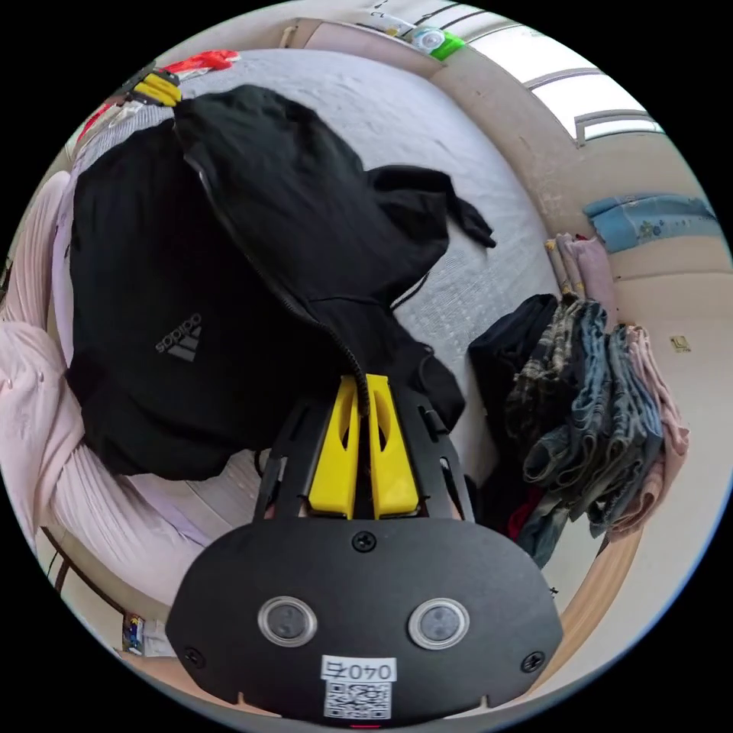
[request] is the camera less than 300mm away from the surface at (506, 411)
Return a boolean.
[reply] False
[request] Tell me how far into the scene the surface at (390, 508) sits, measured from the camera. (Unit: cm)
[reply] 5.8cm.
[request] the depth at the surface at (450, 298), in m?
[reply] 0.418m.
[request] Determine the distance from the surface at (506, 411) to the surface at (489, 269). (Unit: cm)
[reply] 40.3cm.
